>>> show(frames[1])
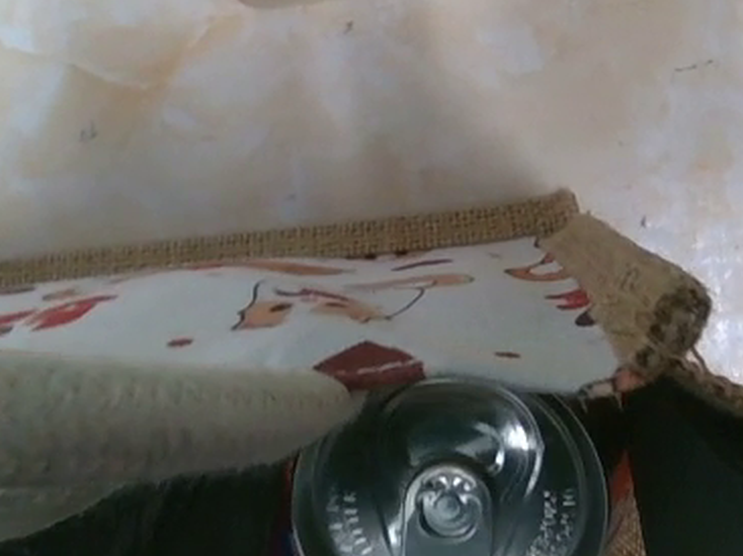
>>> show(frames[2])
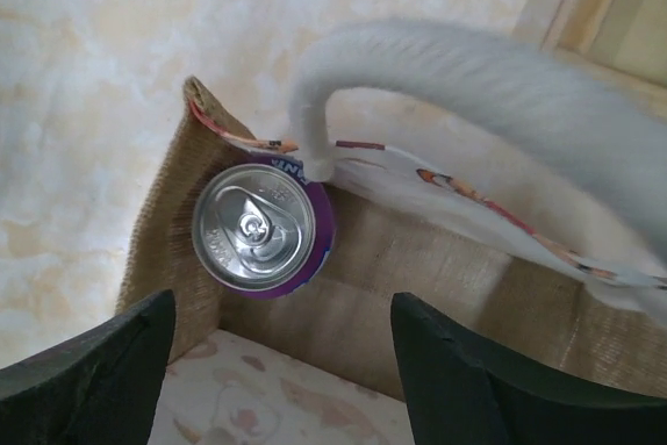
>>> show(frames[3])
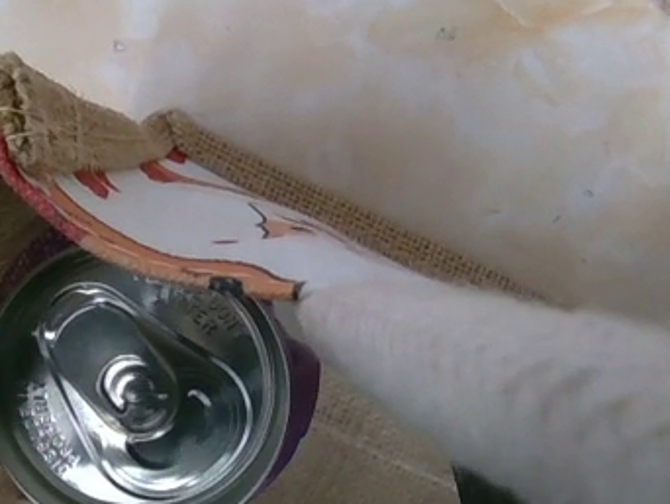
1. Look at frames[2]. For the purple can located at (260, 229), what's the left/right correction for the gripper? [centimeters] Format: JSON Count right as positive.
{"right_cm": -1}
